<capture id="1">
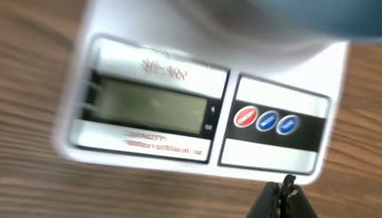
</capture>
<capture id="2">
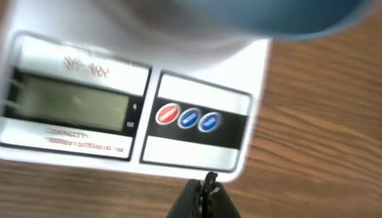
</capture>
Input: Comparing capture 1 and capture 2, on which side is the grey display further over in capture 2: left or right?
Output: left
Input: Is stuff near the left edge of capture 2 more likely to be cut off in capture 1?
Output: no
